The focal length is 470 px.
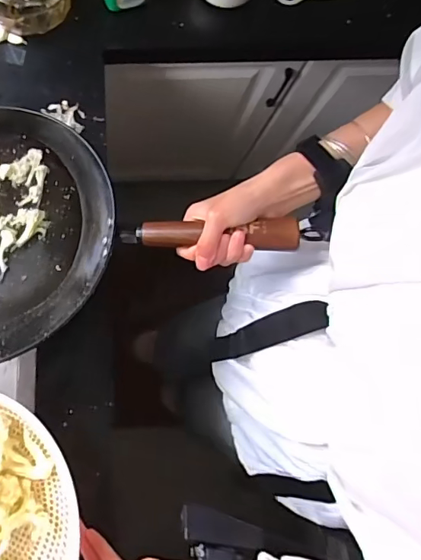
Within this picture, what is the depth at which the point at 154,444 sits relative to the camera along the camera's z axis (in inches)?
55.68

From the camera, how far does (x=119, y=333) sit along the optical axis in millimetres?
1452

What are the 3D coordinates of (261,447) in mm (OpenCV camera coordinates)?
(47, 185, 635)

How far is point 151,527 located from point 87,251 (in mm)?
986

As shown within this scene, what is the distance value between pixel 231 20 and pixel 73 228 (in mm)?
501

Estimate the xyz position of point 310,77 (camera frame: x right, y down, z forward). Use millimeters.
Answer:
(202, -435, 976)

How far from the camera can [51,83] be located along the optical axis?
26.43 inches

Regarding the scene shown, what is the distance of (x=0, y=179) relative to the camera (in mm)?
557

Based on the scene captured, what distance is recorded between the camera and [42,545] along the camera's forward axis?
1.822 ft

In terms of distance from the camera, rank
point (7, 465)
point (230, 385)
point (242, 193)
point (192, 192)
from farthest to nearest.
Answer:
point (192, 192), point (230, 385), point (7, 465), point (242, 193)

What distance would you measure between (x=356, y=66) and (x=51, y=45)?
0.625 meters

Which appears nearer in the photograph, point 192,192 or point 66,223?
point 66,223

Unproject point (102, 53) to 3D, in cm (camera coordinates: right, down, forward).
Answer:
(-18.6, -39.9, 73.2)

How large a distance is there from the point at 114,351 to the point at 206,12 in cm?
100.1

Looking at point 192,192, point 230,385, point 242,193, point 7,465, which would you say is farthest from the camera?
point 192,192

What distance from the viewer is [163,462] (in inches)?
55.21

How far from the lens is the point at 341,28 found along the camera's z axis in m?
0.819

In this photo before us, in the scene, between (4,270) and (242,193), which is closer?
(242,193)

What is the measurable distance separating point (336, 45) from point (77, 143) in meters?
0.552

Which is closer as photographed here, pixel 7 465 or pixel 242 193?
pixel 242 193

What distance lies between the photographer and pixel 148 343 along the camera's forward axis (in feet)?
4.862

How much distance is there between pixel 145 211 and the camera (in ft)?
5.229

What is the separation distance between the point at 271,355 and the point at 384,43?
62.1cm
